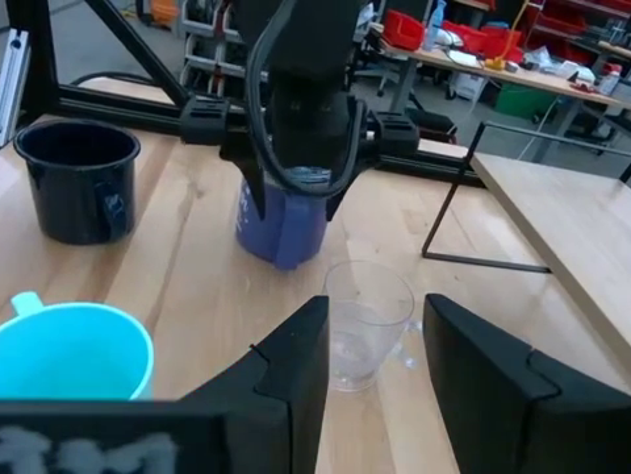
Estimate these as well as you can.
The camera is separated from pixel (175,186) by 53.4 centimetres.
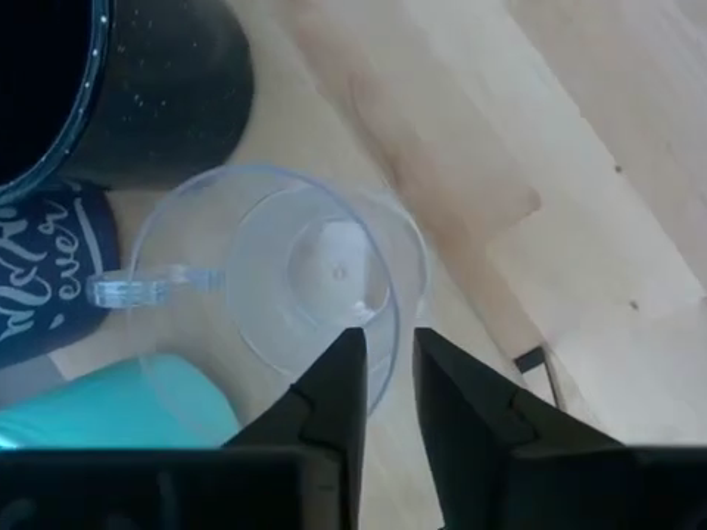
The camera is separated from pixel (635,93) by 28.2 centimetres.
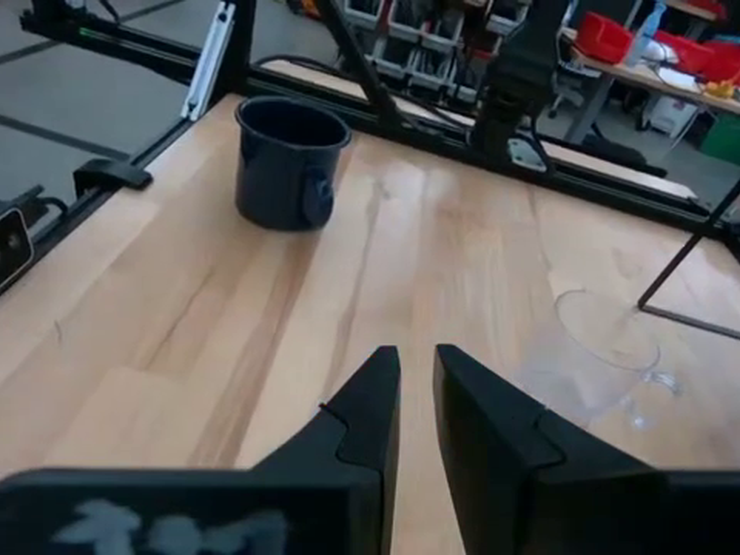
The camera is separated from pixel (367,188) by 55.9 centimetres.
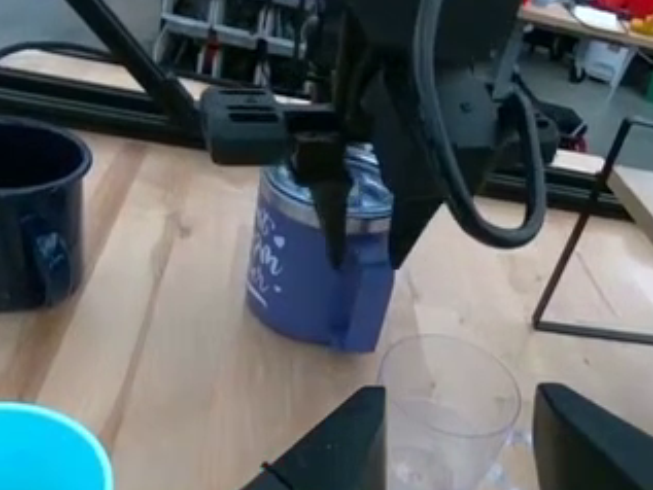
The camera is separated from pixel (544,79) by 389.9 centimetres.
